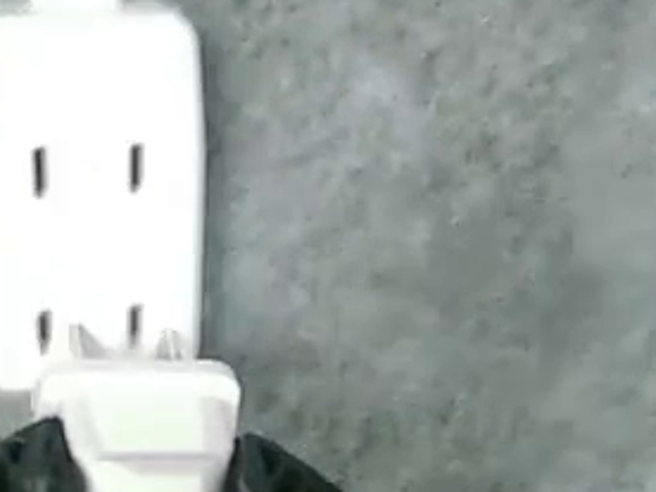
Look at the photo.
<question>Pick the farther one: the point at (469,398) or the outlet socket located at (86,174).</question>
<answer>The point at (469,398), it's more distant.</answer>
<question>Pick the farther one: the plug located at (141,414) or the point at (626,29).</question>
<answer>The point at (626,29), it's more distant.</answer>
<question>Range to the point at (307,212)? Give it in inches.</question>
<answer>7 inches.</answer>
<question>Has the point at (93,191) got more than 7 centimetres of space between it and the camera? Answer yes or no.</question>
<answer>yes</answer>
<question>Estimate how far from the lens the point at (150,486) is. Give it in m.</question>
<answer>Its depth is about 0.12 metres.</answer>
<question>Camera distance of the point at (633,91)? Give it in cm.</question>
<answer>Estimated at 17 centimetres.</answer>
